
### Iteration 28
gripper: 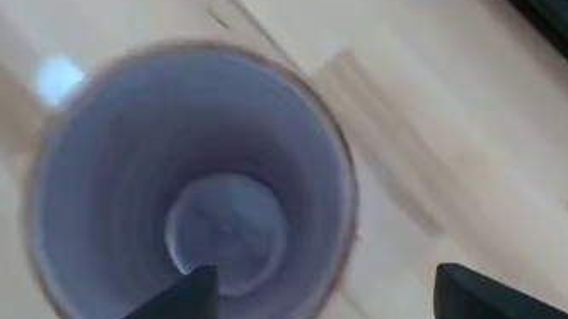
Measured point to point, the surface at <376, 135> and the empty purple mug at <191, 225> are 9.1 cm apart.
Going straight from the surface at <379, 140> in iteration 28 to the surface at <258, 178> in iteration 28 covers 6.0 cm.
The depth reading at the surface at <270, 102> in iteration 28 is 15.0 cm.

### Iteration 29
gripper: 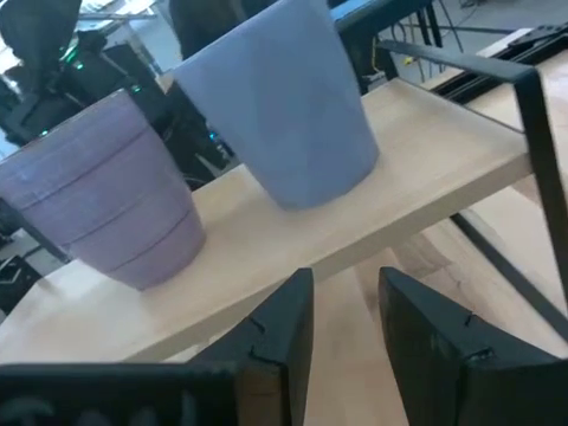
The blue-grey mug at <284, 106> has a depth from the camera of 18.6 cm.
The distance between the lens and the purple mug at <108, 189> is 20.7 cm.

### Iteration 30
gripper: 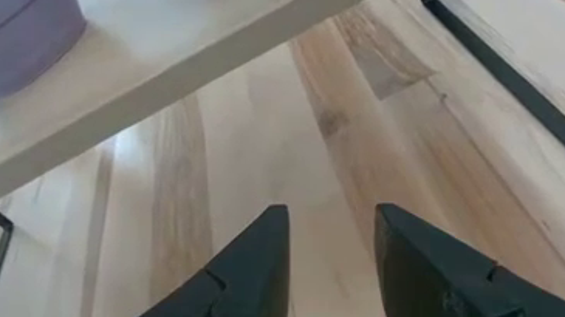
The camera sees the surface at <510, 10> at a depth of 32.9 cm.
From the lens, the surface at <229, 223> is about 31.8 cm away.
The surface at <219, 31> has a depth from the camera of 16.5 cm.
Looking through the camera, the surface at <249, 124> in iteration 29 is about 19.3 cm away.

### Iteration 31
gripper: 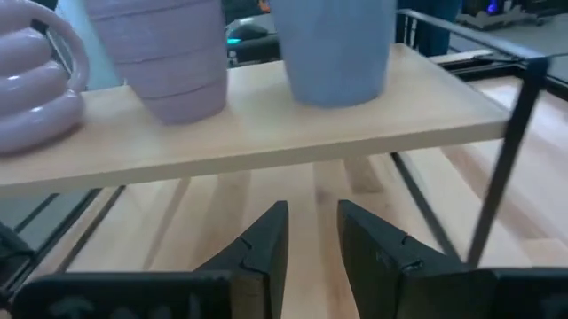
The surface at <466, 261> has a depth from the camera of 22.6 cm.
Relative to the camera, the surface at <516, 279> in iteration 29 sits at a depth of 28.0 cm.
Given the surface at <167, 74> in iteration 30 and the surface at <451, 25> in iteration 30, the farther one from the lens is the surface at <451, 25> in iteration 30.

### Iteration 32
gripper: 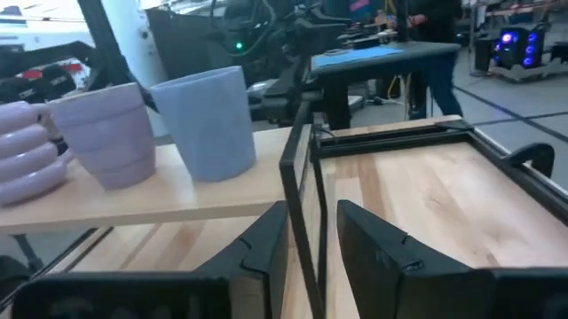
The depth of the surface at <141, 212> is 26.2 cm.
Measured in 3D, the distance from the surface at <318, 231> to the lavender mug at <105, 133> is 29.4 cm.
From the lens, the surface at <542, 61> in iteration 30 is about 28.7 cm away.
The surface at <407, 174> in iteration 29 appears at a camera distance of 19.6 cm.
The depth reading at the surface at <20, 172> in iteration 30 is 18.0 cm.
